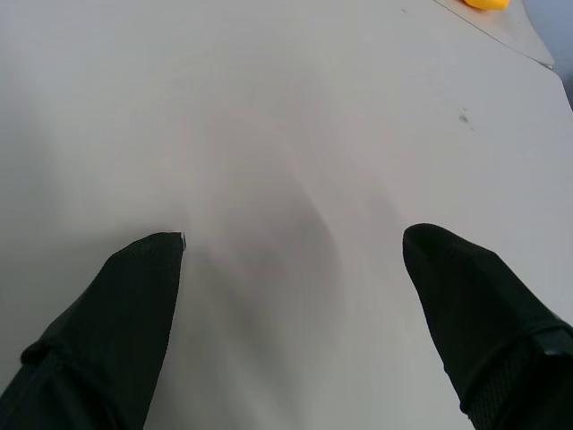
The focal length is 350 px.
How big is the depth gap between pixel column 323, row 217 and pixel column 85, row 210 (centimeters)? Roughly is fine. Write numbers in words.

four centimetres

